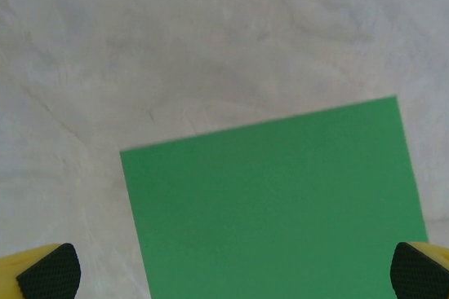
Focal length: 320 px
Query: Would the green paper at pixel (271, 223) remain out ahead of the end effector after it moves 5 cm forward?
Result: Yes
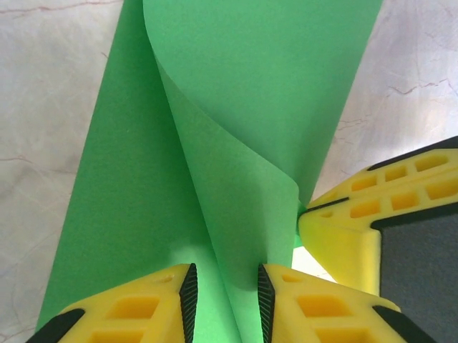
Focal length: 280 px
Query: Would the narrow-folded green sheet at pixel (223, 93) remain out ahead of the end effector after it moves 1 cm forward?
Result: Yes
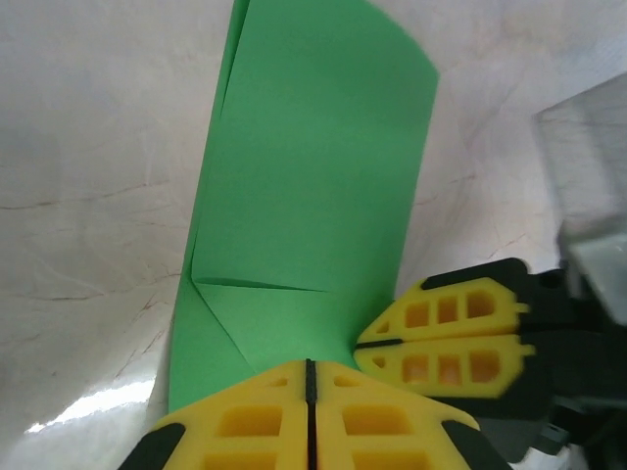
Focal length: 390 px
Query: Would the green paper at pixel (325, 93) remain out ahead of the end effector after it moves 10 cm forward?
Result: No
